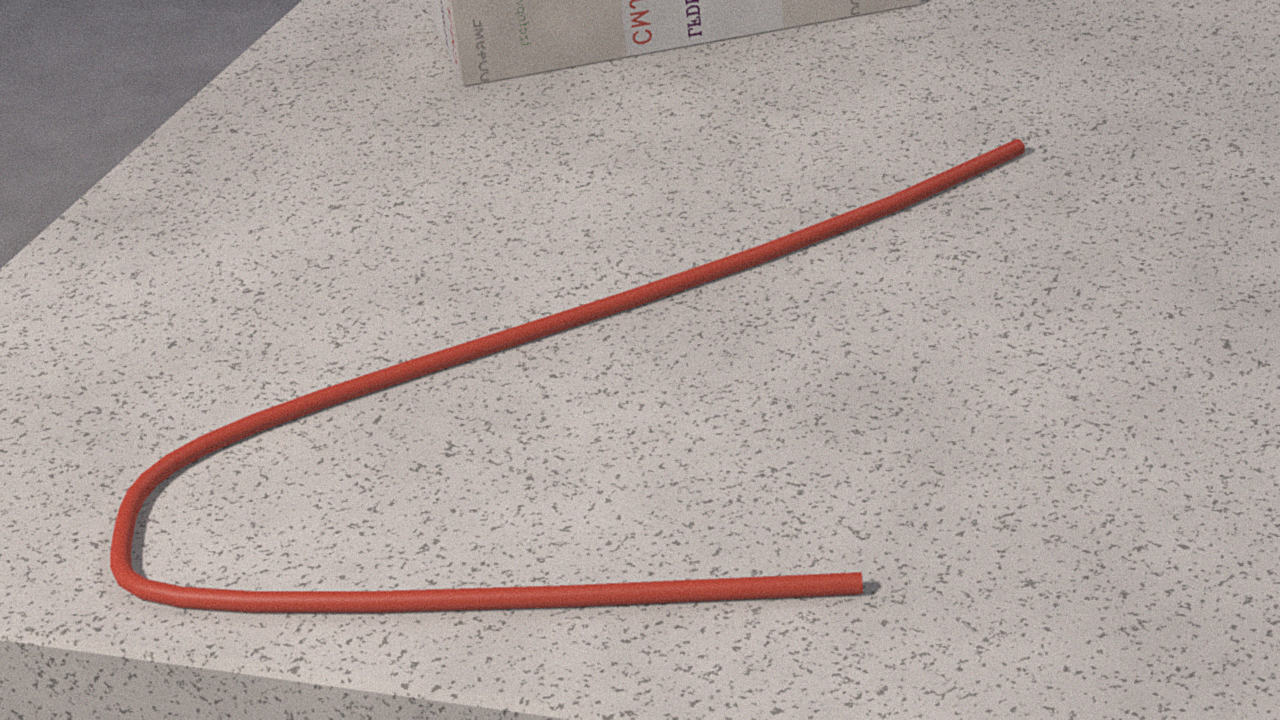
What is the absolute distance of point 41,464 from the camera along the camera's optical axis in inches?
25.97

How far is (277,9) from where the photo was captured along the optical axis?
282.5cm

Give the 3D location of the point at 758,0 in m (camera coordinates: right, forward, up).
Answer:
(0.039, 0.854, 0.118)

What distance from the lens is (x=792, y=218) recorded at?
2.430 feet

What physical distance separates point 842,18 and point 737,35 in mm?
36

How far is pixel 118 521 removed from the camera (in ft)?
2.045

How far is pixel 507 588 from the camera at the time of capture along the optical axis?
1.913 ft

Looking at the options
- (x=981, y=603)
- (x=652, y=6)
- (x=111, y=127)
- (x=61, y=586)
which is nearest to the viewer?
(x=981, y=603)

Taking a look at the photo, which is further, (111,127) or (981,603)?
(111,127)

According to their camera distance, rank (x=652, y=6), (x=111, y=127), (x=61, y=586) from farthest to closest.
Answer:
(x=111, y=127) → (x=652, y=6) → (x=61, y=586)

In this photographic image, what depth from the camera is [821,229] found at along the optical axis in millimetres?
724

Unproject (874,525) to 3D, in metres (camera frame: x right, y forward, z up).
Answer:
(0.054, 0.600, -0.038)

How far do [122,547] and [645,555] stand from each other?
0.125m

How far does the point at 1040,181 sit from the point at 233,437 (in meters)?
0.246

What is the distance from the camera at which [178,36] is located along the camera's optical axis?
2.783m

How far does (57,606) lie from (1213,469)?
27.2 cm

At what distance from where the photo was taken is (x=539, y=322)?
2.266 feet

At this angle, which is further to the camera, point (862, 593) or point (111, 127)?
point (111, 127)

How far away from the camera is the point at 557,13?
33.05 inches

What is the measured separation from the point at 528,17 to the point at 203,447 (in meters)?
0.239

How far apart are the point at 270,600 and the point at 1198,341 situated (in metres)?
0.244

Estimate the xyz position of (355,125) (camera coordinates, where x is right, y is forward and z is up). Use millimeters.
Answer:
(-91, 826, 75)
